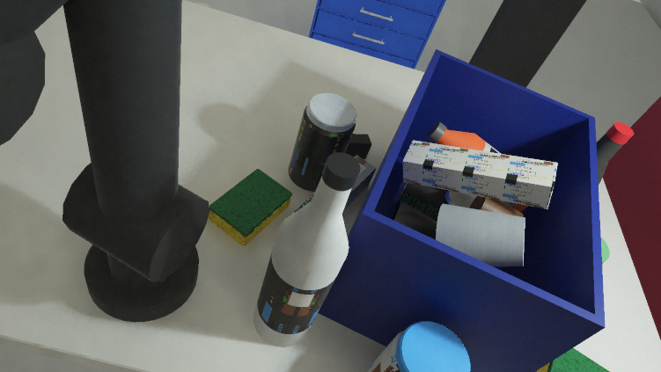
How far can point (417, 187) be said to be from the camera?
2.497ft

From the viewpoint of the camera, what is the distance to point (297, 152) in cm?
74.2

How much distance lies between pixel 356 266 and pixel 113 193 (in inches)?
10.65

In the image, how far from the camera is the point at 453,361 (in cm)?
51.4

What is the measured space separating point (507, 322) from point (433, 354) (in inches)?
3.42

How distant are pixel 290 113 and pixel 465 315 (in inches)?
20.31

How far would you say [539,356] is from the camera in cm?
53.3

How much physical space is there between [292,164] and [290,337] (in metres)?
0.291

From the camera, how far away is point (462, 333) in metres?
0.556

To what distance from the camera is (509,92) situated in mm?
741

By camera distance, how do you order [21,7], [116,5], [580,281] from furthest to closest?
[580,281] > [116,5] > [21,7]

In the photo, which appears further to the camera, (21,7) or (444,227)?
(444,227)

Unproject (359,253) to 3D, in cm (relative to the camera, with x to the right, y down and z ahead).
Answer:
(3.2, 7.5, 52.8)

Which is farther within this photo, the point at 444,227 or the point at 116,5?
the point at 444,227

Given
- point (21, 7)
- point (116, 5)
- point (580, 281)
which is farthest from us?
point (580, 281)

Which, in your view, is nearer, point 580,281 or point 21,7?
point 21,7

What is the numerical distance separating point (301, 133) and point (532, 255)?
0.380 metres

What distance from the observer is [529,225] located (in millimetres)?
753

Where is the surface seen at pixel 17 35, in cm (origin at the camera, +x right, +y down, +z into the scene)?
(-19.1, -9.2, 28.5)

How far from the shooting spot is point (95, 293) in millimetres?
549

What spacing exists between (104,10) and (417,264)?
369 mm

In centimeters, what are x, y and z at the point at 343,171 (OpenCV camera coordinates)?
(1.1, -1.2, 40.1)

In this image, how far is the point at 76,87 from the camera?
0.804m
